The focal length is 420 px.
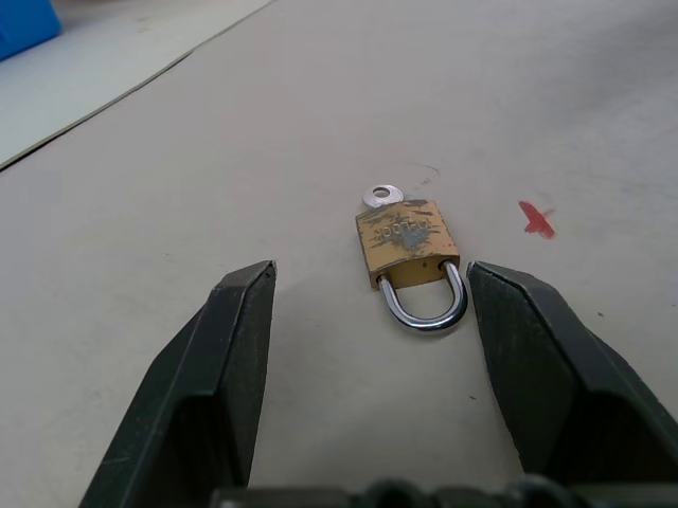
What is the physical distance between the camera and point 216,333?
6.7 cm

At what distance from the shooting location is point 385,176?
14.5 cm

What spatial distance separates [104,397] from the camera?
0.102m

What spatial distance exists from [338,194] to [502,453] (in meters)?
0.092

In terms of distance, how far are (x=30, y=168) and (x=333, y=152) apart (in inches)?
5.57

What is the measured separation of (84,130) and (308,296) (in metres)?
0.165

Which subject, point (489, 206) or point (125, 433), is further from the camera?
point (489, 206)

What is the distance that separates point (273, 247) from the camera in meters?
0.130

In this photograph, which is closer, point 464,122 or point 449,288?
point 449,288

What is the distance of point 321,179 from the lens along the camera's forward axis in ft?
0.488

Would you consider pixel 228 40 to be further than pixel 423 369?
Yes

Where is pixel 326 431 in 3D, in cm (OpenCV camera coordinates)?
(-0.2, 3.8, 8.9)

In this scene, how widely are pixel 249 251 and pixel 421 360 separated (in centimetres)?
6.2

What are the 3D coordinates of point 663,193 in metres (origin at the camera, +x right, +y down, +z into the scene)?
(0.100, -0.019, 0.127)

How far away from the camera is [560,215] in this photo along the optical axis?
4.94 inches

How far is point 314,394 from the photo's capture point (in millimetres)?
95

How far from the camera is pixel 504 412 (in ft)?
0.266

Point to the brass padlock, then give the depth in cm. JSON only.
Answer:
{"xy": [409, 252], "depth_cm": 10.7}
